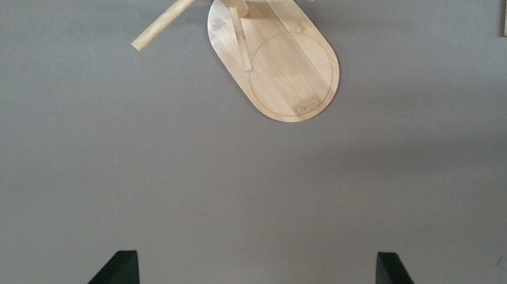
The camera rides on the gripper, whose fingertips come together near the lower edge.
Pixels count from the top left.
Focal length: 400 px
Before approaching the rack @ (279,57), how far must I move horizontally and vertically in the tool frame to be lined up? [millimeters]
6 right, then 120 up
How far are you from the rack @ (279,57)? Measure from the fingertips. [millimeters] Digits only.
439
